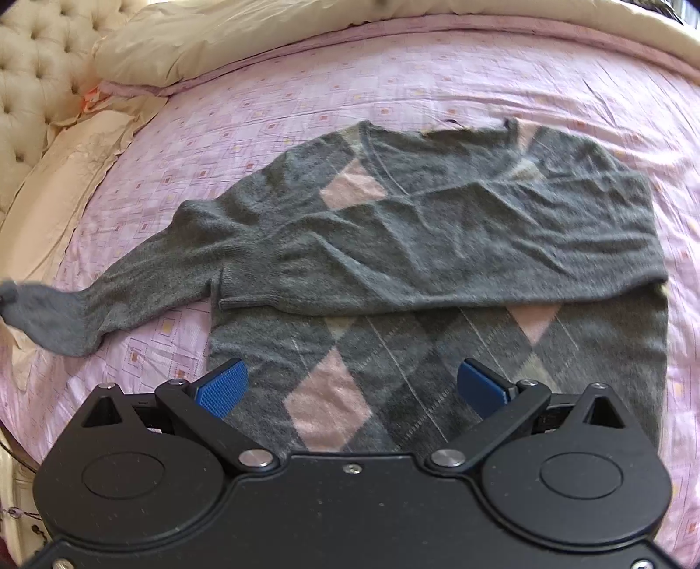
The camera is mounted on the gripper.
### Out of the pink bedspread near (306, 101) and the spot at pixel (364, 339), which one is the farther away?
The pink bedspread near (306, 101).

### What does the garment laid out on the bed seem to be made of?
It seems to be made of a soft knit fabric, perhaps wool.

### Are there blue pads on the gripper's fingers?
Yes, both of the gripper's fingers have blue pads.

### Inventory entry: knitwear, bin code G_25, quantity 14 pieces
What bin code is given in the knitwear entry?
Bin code G_25

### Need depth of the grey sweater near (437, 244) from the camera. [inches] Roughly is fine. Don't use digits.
Ten inches.

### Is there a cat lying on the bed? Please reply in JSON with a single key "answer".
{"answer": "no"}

